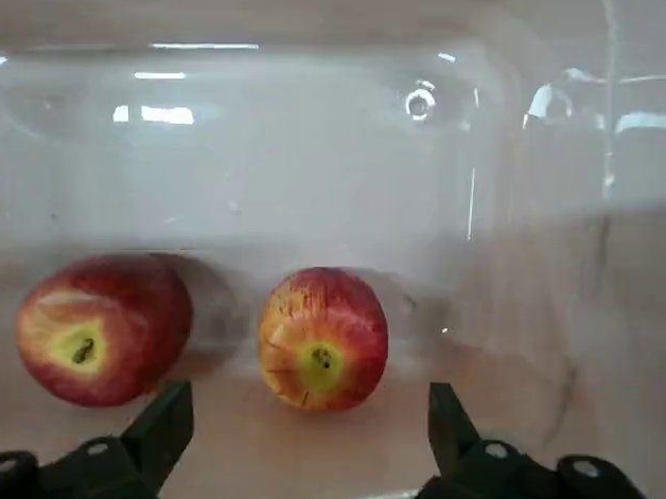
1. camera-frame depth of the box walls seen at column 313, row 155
The box walls seen at column 313, row 155 are at a depth of 23.1 cm.
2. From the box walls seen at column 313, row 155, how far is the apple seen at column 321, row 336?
A string stretched from the box walls seen at column 313, row 155 to the apple seen at column 321, row 336 would measure 10.4 cm.
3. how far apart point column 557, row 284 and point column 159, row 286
Going straight from point column 557, row 284 to point column 159, row 286 covers 18.5 cm.
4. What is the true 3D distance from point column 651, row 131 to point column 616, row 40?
distance from point column 651, row 131 to point column 616, row 40 is roughly 3.2 cm
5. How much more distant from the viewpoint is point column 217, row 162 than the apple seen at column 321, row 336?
Compared with the apple seen at column 321, row 336, point column 217, row 162 is farther from the lens by 5.1 cm.
